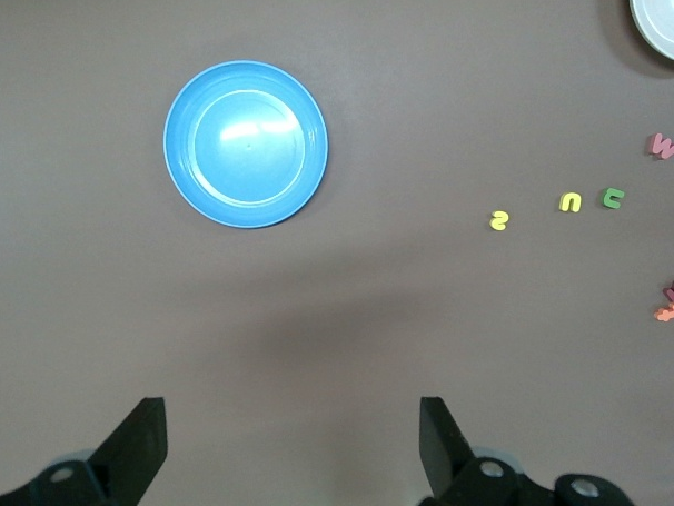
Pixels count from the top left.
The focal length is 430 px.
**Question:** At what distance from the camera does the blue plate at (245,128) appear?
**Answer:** 52.7 cm

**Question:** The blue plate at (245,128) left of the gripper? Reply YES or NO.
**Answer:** YES

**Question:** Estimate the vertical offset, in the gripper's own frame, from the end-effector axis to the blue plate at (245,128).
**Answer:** 17.1 cm up

